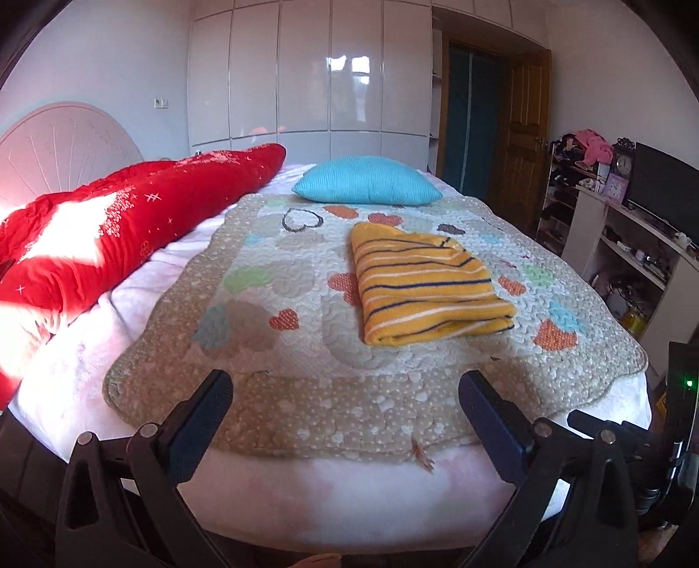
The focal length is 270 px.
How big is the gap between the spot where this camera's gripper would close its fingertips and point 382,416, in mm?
133

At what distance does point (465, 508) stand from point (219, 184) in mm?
901

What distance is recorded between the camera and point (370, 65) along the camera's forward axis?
158.4 centimetres

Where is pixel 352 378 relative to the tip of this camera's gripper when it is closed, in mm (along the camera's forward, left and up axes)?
(141, -7, -54)

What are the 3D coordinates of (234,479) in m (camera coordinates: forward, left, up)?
(0.175, 0.095, -0.160)

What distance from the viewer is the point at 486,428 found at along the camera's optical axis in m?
0.079

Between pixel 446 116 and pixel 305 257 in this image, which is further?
pixel 446 116

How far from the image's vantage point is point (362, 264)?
0.396 meters

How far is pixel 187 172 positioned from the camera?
61.2 centimetres

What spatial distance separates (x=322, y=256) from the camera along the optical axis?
1.662 feet

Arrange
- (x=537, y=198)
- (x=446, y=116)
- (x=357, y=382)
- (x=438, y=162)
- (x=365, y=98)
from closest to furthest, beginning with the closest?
(x=357, y=382), (x=365, y=98), (x=537, y=198), (x=446, y=116), (x=438, y=162)

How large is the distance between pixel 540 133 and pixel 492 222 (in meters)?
2.215

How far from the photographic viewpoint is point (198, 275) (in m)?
0.435

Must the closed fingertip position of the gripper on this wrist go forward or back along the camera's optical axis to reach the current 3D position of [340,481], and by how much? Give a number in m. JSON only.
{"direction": "forward", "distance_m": 0.055}

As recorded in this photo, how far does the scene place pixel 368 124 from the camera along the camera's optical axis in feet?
6.206

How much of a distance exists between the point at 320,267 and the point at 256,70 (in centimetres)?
221.8

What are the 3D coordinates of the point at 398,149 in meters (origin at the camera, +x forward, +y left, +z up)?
(2.025, -0.446, 1.226)

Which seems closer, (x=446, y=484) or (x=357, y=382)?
(x=446, y=484)

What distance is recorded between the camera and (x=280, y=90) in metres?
1.695

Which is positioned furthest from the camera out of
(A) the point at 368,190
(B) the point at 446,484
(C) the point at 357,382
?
(A) the point at 368,190

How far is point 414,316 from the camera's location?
0.976ft

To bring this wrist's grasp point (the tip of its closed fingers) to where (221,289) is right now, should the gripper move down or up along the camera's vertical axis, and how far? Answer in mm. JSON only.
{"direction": "up", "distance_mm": 41}

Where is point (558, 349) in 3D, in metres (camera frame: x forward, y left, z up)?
(0.292, -0.305, -0.081)

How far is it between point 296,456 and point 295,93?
2357 millimetres

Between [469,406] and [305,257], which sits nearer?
[469,406]

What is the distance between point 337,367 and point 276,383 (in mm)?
68

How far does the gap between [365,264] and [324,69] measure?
7.028 feet
